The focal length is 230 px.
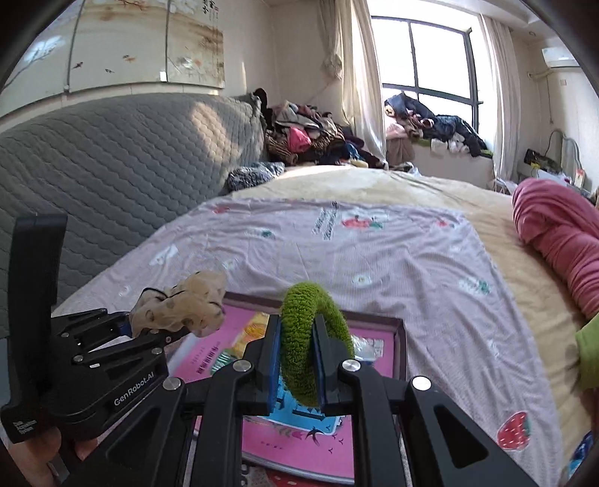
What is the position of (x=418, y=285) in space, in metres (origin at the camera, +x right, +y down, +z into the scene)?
(0.220, 0.043, 0.376)

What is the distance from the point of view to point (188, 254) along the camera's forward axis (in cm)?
53.6

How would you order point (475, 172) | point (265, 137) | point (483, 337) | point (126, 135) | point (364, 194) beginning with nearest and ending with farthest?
point (483, 337)
point (126, 135)
point (364, 194)
point (265, 137)
point (475, 172)

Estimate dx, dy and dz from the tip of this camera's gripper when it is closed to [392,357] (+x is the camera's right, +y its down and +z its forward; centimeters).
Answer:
(12.7, 9.2, 14.5)

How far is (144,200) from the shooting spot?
68.9cm

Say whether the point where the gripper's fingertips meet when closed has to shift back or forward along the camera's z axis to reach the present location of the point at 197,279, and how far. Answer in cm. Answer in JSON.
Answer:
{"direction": "forward", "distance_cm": 3.3}

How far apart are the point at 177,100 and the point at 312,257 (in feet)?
3.398

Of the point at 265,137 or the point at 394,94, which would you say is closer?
the point at 265,137

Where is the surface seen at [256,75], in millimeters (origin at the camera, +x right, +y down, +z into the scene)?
(-394, -1797, 1651)

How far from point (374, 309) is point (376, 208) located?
47.0 cm

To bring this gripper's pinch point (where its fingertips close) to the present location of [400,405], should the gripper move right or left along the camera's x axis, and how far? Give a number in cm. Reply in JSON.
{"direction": "right", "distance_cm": 3.2}

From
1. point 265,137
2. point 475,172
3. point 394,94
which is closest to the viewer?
point 265,137

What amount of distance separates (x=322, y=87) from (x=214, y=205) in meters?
2.068

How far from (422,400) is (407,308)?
322mm

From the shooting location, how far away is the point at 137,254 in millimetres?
540

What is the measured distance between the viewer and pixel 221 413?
50 millimetres

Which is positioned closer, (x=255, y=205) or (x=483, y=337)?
(x=483, y=337)

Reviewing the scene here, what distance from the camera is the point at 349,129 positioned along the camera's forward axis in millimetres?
2020

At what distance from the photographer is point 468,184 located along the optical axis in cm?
111.0

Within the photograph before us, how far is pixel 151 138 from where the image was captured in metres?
0.677

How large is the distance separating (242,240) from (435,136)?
2.571m

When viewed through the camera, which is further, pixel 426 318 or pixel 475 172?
pixel 475 172

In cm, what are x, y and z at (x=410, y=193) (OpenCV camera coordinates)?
(49.6, -29.9, 89.3)

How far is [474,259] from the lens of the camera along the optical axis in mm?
429

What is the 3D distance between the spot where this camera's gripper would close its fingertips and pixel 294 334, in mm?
28

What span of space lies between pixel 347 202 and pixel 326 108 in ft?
6.205

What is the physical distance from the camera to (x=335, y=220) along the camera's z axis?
0.639 metres
